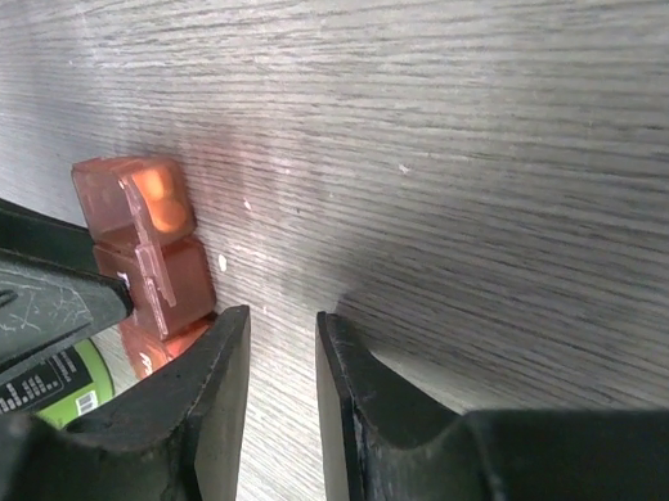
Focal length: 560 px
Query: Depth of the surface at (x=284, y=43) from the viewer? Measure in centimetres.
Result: About 12.4 centimetres
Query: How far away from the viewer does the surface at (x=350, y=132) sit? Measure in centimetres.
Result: About 12.1 centimetres
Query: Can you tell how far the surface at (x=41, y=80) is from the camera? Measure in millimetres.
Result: About 219 millimetres
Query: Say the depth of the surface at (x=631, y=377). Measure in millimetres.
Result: About 100 millimetres
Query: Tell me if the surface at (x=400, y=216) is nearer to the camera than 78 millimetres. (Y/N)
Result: N
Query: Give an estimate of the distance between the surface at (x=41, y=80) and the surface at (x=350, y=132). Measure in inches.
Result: About 6.4 inches
